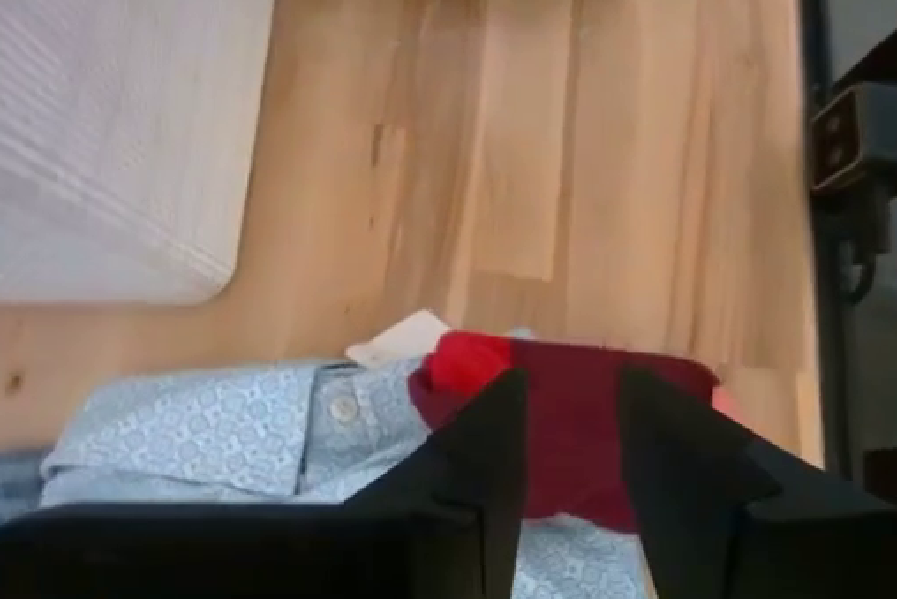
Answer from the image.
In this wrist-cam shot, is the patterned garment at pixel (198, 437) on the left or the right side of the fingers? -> Left!
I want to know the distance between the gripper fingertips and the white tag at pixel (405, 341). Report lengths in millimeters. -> approx 182 mm
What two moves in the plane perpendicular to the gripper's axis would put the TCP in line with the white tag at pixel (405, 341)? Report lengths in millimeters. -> Shift 66 mm left and 61 mm down.
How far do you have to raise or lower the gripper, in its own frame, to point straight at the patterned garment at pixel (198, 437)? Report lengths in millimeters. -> You'd move 75 mm down.
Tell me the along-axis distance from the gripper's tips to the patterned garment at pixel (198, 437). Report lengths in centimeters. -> Still 9.6 cm.
